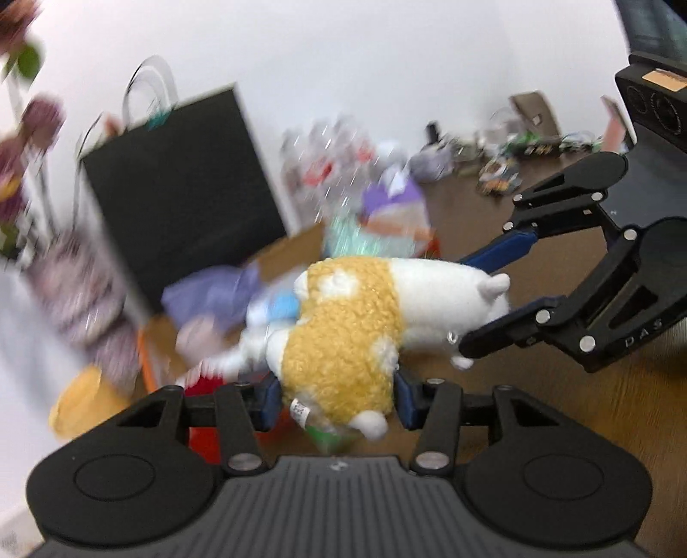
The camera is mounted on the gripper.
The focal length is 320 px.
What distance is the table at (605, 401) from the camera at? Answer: approximately 18.0 centimetres
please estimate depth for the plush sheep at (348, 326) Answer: approximately 14.4 centimetres
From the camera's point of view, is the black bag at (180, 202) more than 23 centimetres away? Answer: yes
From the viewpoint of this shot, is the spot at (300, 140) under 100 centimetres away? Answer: yes
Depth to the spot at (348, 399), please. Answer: approximately 13.3 centimetres
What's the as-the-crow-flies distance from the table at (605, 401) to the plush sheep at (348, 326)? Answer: approximately 22.1 centimetres
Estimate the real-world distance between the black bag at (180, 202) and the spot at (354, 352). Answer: approximately 38.4 centimetres
